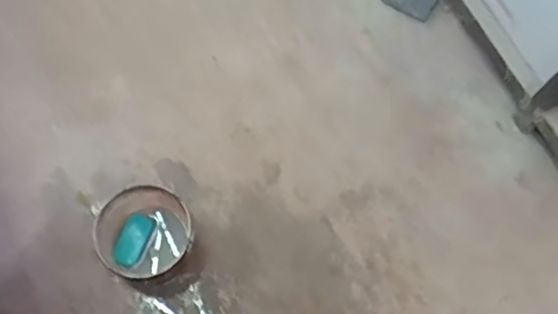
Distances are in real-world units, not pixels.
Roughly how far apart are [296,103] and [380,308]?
1.954 feet

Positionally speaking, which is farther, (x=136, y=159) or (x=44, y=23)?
(x=44, y=23)

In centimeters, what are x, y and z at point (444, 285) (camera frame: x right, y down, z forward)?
(39.4, 30.6, 141.9)

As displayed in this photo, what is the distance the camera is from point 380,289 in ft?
4.69

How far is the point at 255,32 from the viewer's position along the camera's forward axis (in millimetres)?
1643

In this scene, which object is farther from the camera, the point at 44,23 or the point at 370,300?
the point at 44,23

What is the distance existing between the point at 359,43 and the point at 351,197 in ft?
1.52

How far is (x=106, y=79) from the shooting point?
158.4cm

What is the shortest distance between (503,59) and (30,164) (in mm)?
1249

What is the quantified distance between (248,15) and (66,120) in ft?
1.84

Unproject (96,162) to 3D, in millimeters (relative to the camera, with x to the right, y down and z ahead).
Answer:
(-470, 14, 1552)

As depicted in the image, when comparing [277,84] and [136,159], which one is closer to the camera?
[136,159]

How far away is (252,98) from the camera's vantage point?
162.5cm

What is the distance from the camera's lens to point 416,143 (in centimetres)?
162.6

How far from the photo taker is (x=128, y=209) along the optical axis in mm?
1339

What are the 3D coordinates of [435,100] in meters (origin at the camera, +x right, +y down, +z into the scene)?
(0.425, -0.154, 1.603)

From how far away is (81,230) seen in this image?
1.50 metres

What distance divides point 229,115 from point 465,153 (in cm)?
64.0

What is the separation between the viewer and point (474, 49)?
5.136ft

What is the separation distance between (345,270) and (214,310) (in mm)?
324

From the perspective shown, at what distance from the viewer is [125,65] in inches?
62.02
